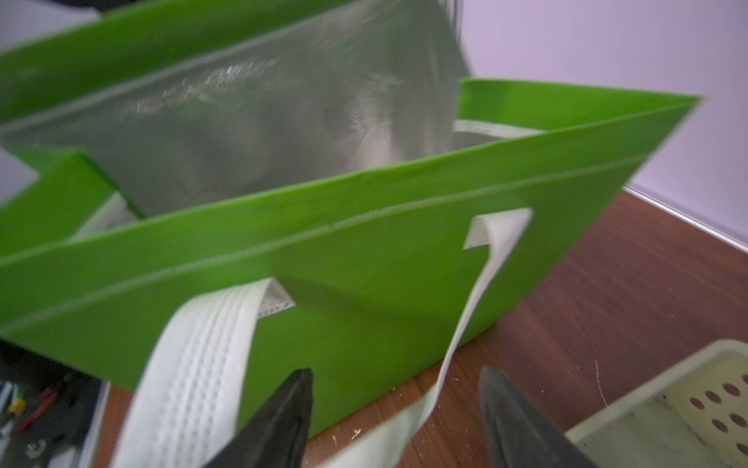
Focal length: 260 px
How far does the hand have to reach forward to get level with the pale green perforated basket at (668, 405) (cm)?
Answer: 7.0 cm forward.
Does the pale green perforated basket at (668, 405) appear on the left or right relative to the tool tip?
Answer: Right!
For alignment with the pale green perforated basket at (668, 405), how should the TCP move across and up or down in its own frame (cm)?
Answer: 22.9 cm right, 12.2 cm down.
